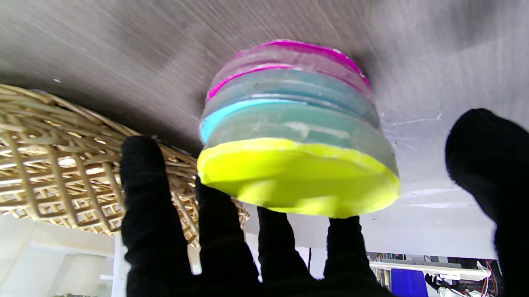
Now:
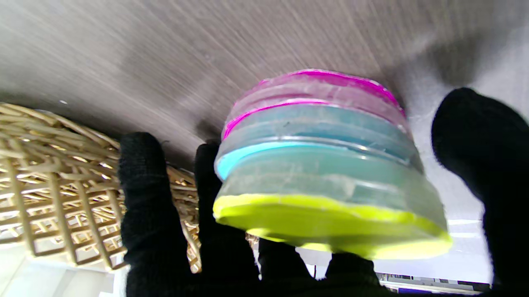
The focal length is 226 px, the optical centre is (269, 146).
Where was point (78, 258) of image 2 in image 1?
[79, 221]
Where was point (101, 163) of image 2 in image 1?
[96, 139]
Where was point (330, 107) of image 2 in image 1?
[294, 70]
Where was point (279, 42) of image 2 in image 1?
[250, 14]
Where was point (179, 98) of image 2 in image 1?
[165, 72]
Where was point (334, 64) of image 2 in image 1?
[300, 34]
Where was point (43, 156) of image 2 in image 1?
[40, 130]
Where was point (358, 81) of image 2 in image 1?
[323, 49]
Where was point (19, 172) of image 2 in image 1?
[19, 145]
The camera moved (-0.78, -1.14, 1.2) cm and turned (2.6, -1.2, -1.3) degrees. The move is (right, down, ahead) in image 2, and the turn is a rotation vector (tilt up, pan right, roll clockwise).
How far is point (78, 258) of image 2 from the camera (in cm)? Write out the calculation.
In image 1: (79, 221)
Lens distortion: small
Without the rotation = (79, 221) rotated by (-2.6, 1.2, 1.3) degrees = (82, 227)
Shift in y = 227 - 258 = -31 px
Pixels from centre = 227 - 146 = 81 px
Depth = (focal length * move down - pixels from centre * move ahead) / shift = (226 * (-1.14) - 81 * 1.2) / (-31) = (-257.64 - 97.2) / (-31) = -354.84 / (-31) = 11.4 cm
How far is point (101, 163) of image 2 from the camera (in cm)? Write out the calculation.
In image 1: (96, 139)
Lens distortion: small
Without the rotation = (96, 139) rotated by (-2.6, 1.2, 1.3) degrees = (104, 145)
Shift in y = 145 - 163 = -18 px
Pixels from centre = 145 - 146 = -1 px
Depth = (focal length * move down - pixels from centre * move ahead) / shift = (226 * (-1.14) - (-1) * 1.2) / (-18) = (-257.64 - (-1.2)) / (-18) = -256.44 / (-18) = 14.2 cm
